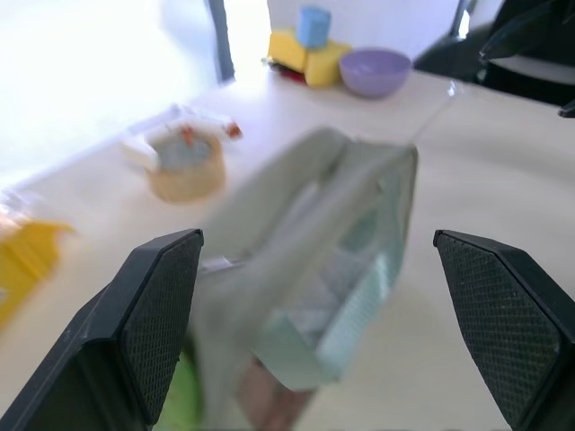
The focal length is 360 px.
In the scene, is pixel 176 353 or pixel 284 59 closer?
pixel 176 353

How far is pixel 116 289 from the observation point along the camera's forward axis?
0.218 feet

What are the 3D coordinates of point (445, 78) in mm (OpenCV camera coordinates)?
(331, -294, 742)

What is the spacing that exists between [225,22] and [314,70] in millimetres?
383

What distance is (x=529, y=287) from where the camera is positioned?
2.61 inches

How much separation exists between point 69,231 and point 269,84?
1.537 ft

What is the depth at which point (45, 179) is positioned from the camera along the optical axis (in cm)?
52.4

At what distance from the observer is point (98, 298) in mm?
66

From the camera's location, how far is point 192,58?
35.86 inches

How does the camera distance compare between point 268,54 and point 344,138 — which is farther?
point 268,54

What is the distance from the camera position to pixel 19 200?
362 mm

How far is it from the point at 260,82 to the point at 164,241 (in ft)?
2.335

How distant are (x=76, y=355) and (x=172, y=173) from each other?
1.387 feet

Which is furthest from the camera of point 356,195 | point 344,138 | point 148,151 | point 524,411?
point 148,151

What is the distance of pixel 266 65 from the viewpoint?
77.7 centimetres

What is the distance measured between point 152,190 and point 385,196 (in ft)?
1.154

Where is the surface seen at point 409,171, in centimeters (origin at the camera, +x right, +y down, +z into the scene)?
(9.5, -3.6, 27.9)

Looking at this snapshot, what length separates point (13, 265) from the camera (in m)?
0.352

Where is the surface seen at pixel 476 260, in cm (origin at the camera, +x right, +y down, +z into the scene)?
(4.4, 1.0, 8.3)

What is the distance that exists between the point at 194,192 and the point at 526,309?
0.442 m

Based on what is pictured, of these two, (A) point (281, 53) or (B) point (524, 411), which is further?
(A) point (281, 53)

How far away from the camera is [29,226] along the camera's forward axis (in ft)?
1.195

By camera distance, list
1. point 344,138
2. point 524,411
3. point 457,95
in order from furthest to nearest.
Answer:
point 457,95 → point 344,138 → point 524,411
